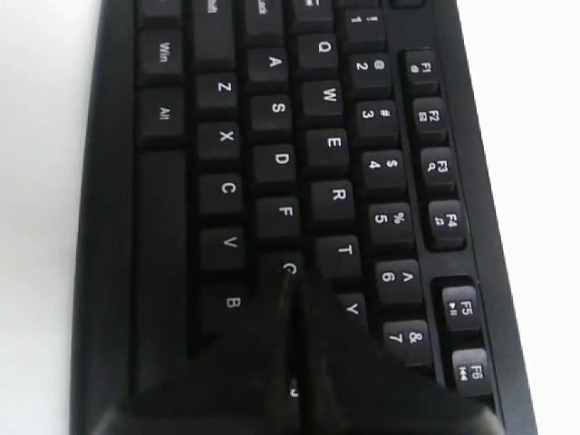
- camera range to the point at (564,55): 19.6cm
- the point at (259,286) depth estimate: 14.6cm
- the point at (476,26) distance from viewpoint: 19.6cm
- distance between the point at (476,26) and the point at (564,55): 4.0cm
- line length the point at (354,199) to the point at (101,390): 10.1cm
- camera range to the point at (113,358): 14.2cm
